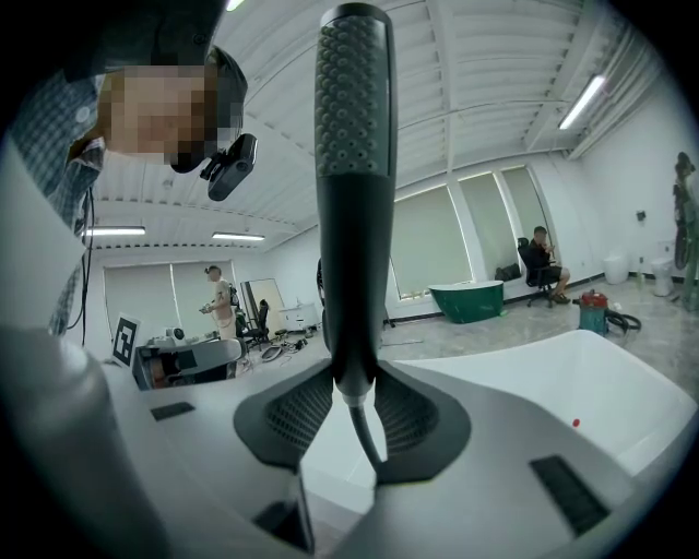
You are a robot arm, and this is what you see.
* **how much farther the point at (398, 259) is than the point at (481, 325):** 1.50 metres
* **the point at (400, 188) farther than the point at (220, 209) by:** 0.84 metres
* **the point at (398, 259) distance from the point at (426, 300):** 1.10 metres
* **depth to the point at (265, 165):** 1.93 metres
* **depth at the point at (426, 300):** 3.29 metres
